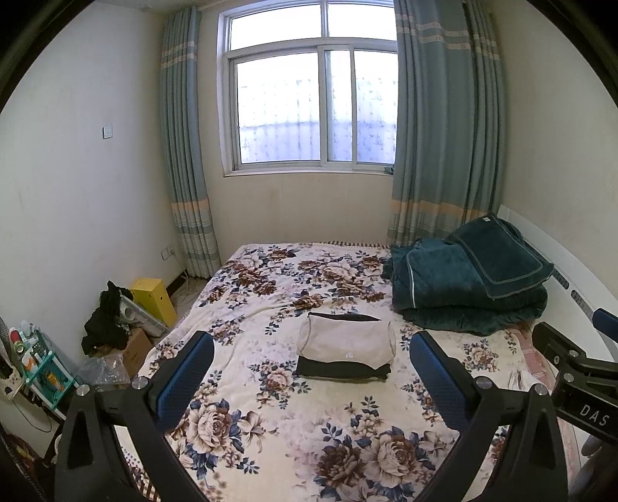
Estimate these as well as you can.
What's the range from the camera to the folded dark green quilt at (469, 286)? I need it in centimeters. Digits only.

84.2

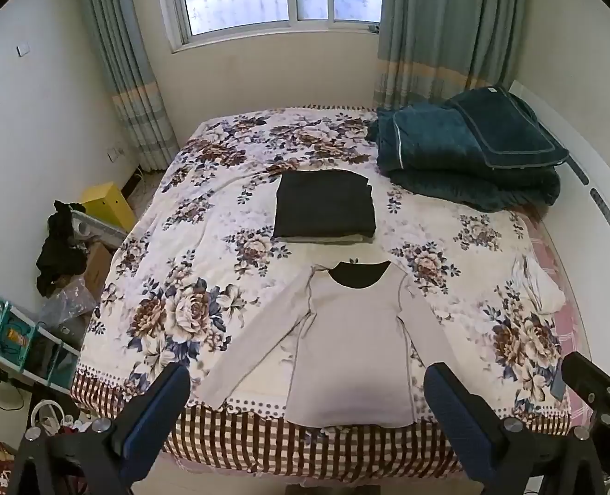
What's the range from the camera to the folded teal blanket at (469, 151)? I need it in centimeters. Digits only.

91.5

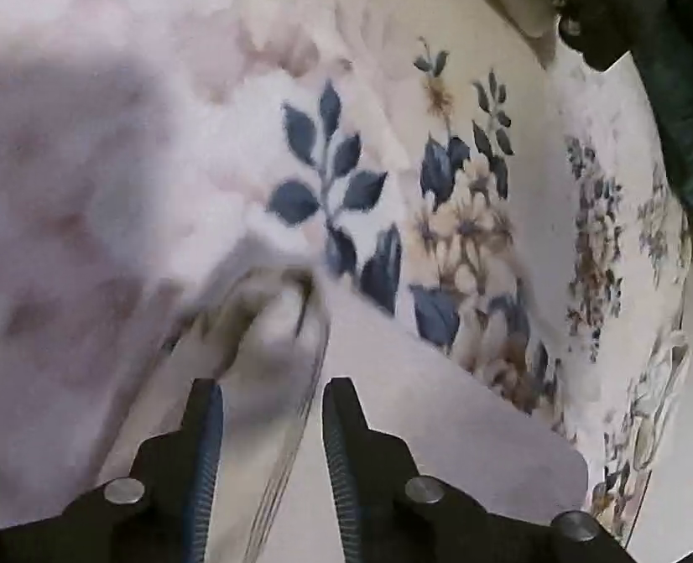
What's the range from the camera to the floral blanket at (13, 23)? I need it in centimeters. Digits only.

12.6

